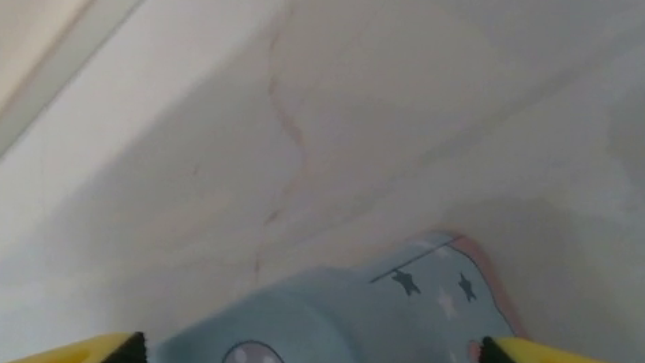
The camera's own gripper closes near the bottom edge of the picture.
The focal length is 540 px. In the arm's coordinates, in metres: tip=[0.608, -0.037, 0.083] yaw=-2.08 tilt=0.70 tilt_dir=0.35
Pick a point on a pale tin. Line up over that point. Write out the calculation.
Pale tin: at (336, 352)
Going straight down, the gripper lands at: (313, 359)
Gap right in the picture ≈ 0.009 m
Gap up in the picture ≈ 0.006 m
Picture right, in the arm's axes = (cos(yaw), sin(yaw)) = (cos(-2.08), sin(-2.08)) = (-0.487, -0.873)
Picture up, in the arm's axes = (-sin(yaw), cos(yaw)) = (0.873, -0.487)
Move = gap right × picture right + gap up × picture up = 0.009 × (-0.487, -0.873) + 0.006 × (0.873, -0.487) = (0.001, -0.011) m
Target = tip + move = (0.608, -0.037) + (0.001, -0.011) = (0.609, -0.048) m
Distance to move = √(0.001² + (-0.011)²) = 0.011 m
Lined up before moving (within 0.02 m)? 0.011 < 0.02, so yes
